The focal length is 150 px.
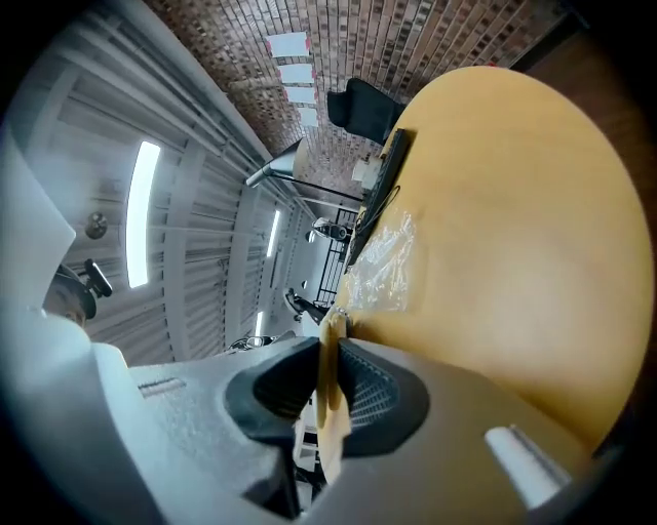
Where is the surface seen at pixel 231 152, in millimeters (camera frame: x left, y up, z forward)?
(1455, 1634, 1785)

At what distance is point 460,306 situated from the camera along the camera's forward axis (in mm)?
83

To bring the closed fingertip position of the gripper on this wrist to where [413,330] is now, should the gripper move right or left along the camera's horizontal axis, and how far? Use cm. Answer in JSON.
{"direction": "right", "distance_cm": 8.4}

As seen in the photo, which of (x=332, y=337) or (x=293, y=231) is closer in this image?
(x=332, y=337)

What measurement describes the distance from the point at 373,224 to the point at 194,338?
3.704 m

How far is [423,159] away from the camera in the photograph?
175 mm

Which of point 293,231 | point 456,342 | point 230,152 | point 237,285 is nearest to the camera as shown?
point 456,342

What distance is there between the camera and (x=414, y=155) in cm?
20.9

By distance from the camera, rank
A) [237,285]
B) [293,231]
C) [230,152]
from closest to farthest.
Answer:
1. [230,152]
2. [237,285]
3. [293,231]

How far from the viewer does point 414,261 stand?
0.160 meters

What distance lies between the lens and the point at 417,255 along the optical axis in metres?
0.157

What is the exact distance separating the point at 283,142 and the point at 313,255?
3252 millimetres

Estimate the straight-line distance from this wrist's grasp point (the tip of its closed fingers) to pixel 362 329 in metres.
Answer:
0.189

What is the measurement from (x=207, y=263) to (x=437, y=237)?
10.996 ft

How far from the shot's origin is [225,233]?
272.4 centimetres

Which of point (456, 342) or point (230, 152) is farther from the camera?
point (230, 152)

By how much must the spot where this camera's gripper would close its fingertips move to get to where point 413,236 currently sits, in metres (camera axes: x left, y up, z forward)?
(-0.109, 0.085, 0.069)

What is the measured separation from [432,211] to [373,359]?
150mm

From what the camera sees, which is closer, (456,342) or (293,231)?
(456,342)

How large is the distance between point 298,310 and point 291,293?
0.777 feet

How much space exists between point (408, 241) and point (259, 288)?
539.7 cm

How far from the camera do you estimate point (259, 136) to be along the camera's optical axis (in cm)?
193.2

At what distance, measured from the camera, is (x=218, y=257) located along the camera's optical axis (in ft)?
9.057

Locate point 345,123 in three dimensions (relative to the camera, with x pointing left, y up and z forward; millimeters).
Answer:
(-124, 1125, 1005)

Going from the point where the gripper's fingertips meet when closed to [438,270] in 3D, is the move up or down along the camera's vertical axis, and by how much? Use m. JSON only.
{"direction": "up", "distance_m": 0.047}

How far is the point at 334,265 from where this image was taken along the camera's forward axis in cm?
454.3

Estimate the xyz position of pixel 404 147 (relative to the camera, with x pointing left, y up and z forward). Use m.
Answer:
(-0.136, 0.210, 0.228)
